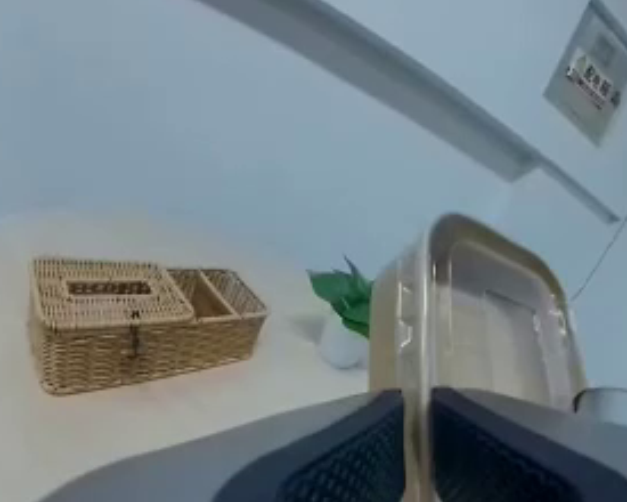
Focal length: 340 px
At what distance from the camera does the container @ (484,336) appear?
Close to 0.15 meters.

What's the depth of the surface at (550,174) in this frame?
The camera is 1.21 meters from the surface at (550,174).

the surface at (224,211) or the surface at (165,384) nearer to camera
The surface at (165,384), it seems.

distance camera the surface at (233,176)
Close to 1.20 meters.

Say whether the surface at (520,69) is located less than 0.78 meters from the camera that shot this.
no

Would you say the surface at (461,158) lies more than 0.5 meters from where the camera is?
yes

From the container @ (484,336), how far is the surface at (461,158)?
Just about 1.28 meters.

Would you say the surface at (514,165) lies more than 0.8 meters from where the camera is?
yes

